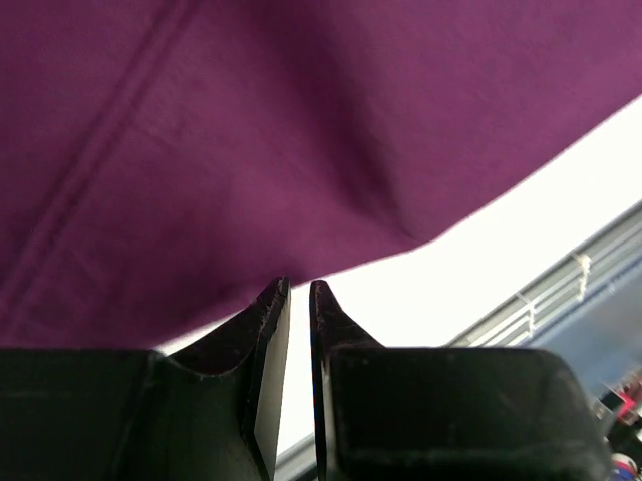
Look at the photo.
1. Point [611, 304] vs point [547, 272], which is nearer the lens?
Point [547, 272].
2. Taking point [510, 360] as the reference, how far behind it is point [512, 149] in depth?
About 11.1 cm.
3. Point [512, 149] is how far from point [611, 304]?
About 40.5 cm.
4. What distance is point [206, 20] from the camera at?
About 10.9 cm.
5. hey which is further back, point [413, 229] or point [202, 140]
Point [413, 229].
6. Give an estimate of the distance between point [206, 20] and point [413, 229].
About 10.1 cm.
7. Between point [547, 272] and point [510, 360], what's the distance?
About 32.8 cm.
